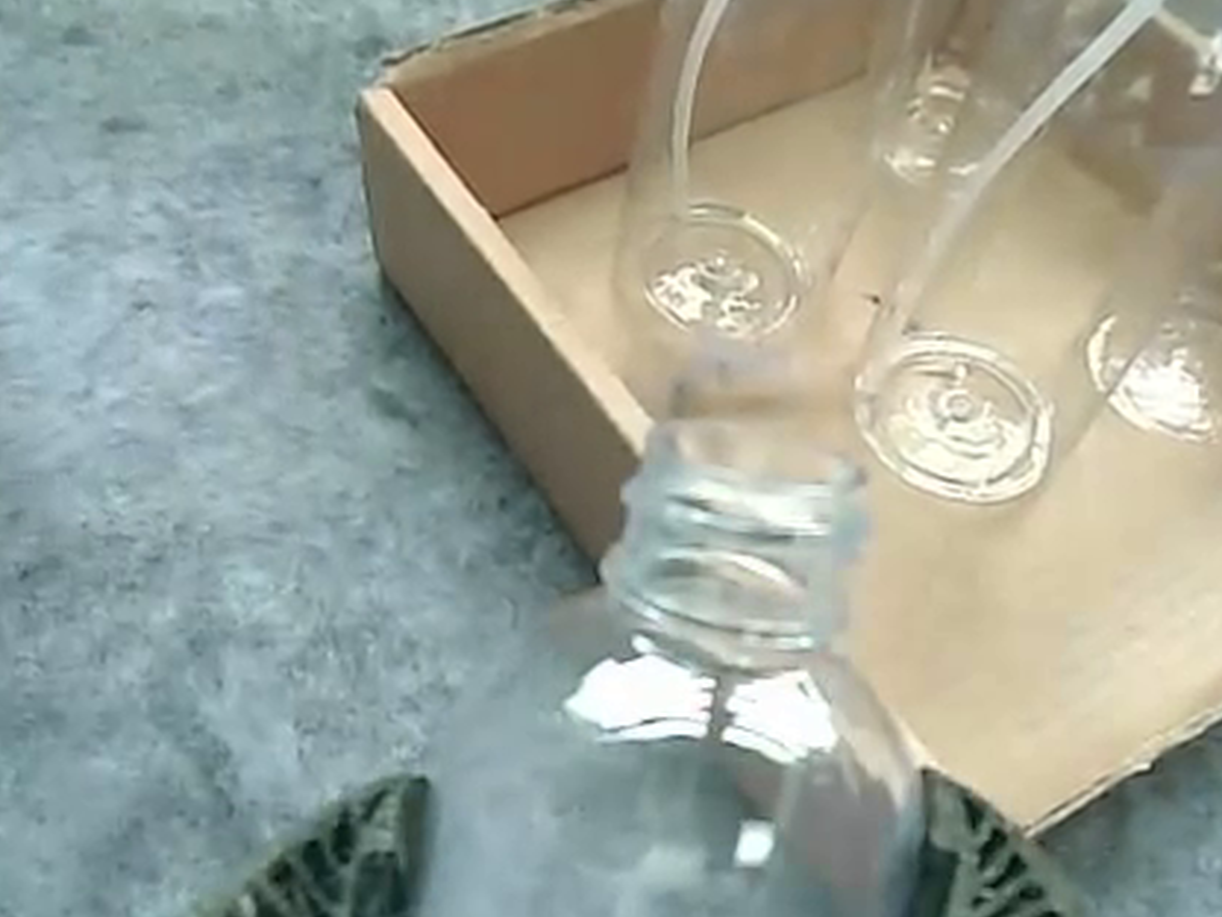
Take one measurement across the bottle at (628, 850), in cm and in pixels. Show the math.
Actual size ~ 4.0 cm
Opposite edges: (437, 813), (901, 903)
Apparent size = sqrt((901 - 437)**2 + (903 - 813)**2) = 473 px
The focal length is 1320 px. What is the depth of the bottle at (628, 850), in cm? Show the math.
Depth = focal length * actual size / apparent size = 1320 * 4.0 / 473 = 11.2 cm
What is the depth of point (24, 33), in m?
0.268
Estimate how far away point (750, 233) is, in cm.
25.3
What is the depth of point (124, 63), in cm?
26.7
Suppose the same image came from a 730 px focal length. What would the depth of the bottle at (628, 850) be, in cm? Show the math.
Depth = focal length * actual size / apparent size = 730 * 4.0 / 473 = 6.2 cm
